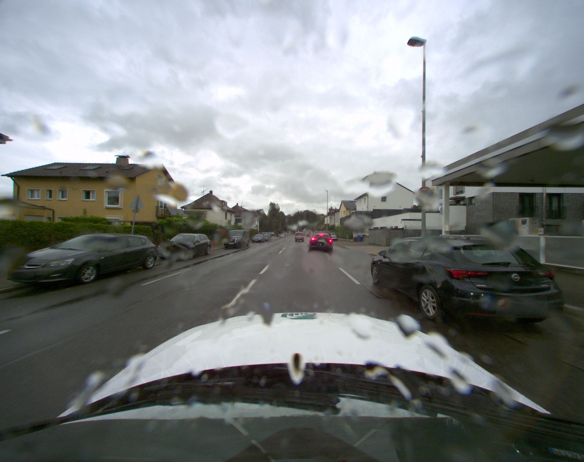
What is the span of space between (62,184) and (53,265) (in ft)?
79.1

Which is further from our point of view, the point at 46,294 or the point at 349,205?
the point at 349,205

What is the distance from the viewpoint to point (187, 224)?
19124 millimetres

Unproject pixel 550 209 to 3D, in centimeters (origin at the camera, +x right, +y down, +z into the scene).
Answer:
(2220, -178, 1907)

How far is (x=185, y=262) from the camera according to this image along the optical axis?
38.5 ft

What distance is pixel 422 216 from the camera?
23.4m

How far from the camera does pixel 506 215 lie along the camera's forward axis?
61.9 feet

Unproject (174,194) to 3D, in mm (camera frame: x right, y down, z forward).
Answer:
(-16478, -4734, 29556)

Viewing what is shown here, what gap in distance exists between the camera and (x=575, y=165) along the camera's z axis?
34.5ft

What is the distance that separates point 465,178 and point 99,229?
21.3 metres

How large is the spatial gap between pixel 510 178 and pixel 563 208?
1189 centimetres

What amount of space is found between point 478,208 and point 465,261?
22843 millimetres

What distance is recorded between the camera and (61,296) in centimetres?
560

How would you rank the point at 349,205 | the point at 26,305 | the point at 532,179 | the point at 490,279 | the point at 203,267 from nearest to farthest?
1. the point at 490,279
2. the point at 26,305
3. the point at 203,267
4. the point at 532,179
5. the point at 349,205

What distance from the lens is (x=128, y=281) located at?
7111 mm

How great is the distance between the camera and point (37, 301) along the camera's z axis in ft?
19.1

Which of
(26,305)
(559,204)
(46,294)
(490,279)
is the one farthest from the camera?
(559,204)

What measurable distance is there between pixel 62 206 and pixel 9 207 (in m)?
3.40

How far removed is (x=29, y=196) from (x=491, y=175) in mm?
39990

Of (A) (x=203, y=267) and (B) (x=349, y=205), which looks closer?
(A) (x=203, y=267)

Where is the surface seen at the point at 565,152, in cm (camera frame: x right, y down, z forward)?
(1104, -311, 896)

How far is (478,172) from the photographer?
11981mm

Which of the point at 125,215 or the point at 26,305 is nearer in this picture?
the point at 26,305
